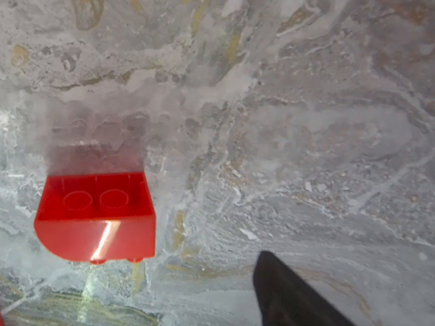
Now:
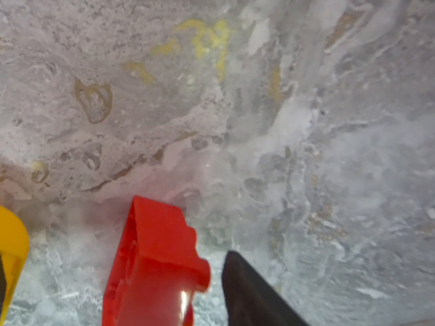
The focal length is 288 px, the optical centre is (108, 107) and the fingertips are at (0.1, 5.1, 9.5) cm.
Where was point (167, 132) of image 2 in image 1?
[138, 58]
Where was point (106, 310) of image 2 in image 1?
[46, 198]
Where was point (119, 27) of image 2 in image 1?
out of view
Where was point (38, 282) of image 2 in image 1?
out of view
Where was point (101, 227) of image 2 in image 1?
[60, 124]
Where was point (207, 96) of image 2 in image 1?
[179, 39]
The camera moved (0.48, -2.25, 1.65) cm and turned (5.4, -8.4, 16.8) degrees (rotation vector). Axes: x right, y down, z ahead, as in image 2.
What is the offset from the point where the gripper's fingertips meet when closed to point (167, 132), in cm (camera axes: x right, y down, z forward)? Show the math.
Same point in image 1: (138, 58)
Lens distortion: small
Corrected for the turn = (138, 58) rotated by (-5.4, 8.4, -16.8) degrees = (169, 72)
Shift in y = 72 - 132 = -60 px
Pixels from centre = 72 - 107 = -35 px
Depth = (focal length × move down - pixels from centre × move ahead) / shift = (288 × (-2.25) - (-35) × 1.65) / (-60) = (-648 - (-57.75)) / (-60) = -590.25 / (-60) = 9.8 cm
Right of the camera = (x - centre x) × depth / focal length = (167 - 108) × 9.8 / 288 = 2.0 cm
Down from the camera = (y - centre y) × depth / focal length = (132 - 107) × 9.8 / 288 = 0.9 cm
Offset = (right, down, depth) - fingertips = (2.0, 0.9, 9.8) - (0.1, 5.1, 9.5) = (1.9, -4.2, 0.3) cm
Would closing now pinch that exact spot? no
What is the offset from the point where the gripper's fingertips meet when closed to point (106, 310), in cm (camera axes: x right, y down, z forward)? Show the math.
Same point in image 1: (46, 198)
Lens distortion: small, but non-square pixels can throw off triangulation
Depth ≈ 10.9 cm
Right of the camera ≈ -0.1 cm
Down from the camera ≈ 7.2 cm
Offset = (right, down, depth) - fingertips = (-0.1, 7.2, 10.9) - (0.1, 5.1, 9.5) = (-0.2, 2.1, 1.4) cm
Would closing now pinch that exact spot? no
